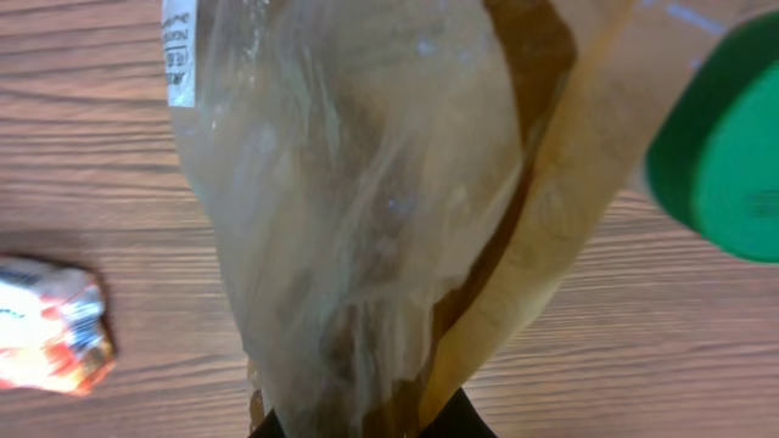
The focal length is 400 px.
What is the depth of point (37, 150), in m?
0.180
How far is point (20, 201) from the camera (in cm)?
19.1
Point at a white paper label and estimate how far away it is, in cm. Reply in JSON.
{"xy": [179, 90], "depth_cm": 16.8}
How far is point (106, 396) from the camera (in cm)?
25.7
